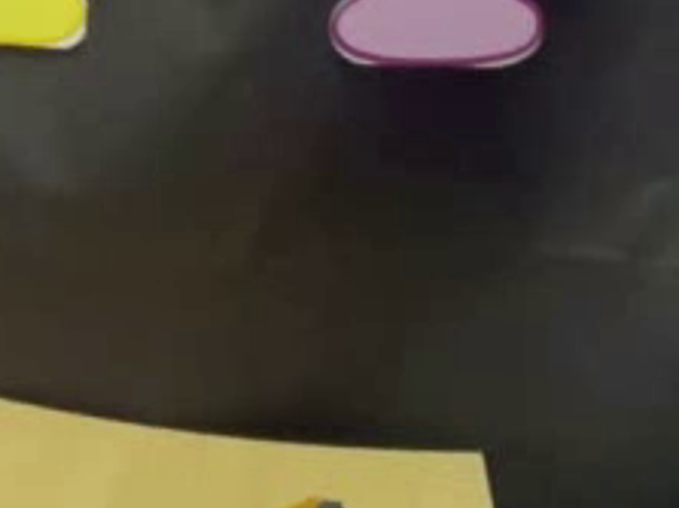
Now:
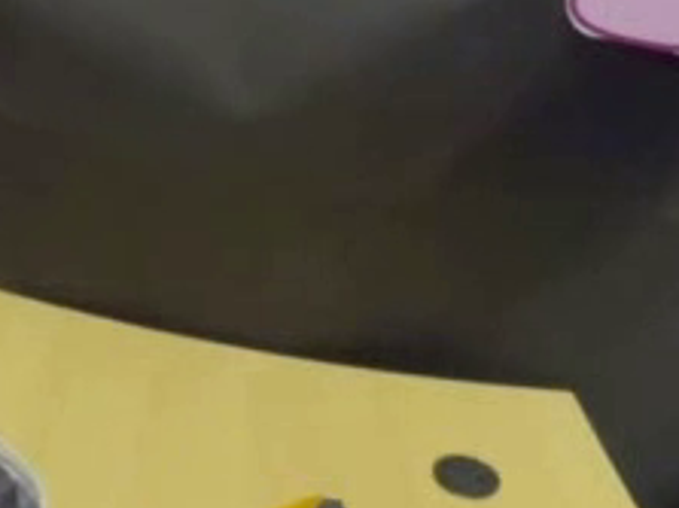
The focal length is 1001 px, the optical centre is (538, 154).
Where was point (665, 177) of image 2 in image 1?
[529, 208]
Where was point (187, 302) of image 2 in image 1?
[89, 382]
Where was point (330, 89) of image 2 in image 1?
[156, 158]
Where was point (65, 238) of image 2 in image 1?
out of view
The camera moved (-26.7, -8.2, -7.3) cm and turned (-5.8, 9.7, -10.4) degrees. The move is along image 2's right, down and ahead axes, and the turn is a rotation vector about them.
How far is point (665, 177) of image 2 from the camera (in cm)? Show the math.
Match in image 1: (529, 208)
Lens distortion: small
Without the rotation = (529, 208) rotated by (5.8, -9.7, 10.4) degrees = (358, 89)
Parallax in x = 358 - 665 = -307 px
Pixels from centre = 358 - 538 = -180 px
Depth = (focal length * move right - pixels from centre * move ahead) / parallax = (1001 * (-26.7) - (-180) * (-7.3)) / (-307) = (-26726.7 - 1314) / (-307) = -28040.7 / (-307) = 91.3 cm
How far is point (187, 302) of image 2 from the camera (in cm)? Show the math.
Match in image 1: (89, 382)
Lens distortion: too large to triangulate
Depth ~ 83.7 cm
